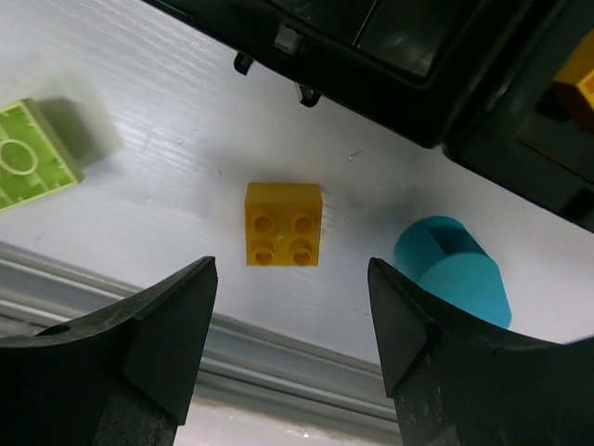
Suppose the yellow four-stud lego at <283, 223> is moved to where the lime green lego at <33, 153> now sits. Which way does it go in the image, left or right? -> left
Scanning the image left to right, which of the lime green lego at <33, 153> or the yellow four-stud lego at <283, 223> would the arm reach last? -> the yellow four-stud lego
